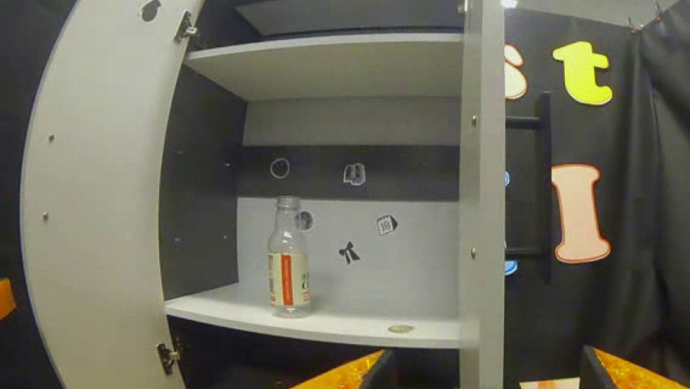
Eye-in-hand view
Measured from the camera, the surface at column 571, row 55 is 39.3in away.
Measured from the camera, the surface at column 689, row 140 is 28.4in away.
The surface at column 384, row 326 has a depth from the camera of 20.5in.
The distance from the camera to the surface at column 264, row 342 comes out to 31.9in.
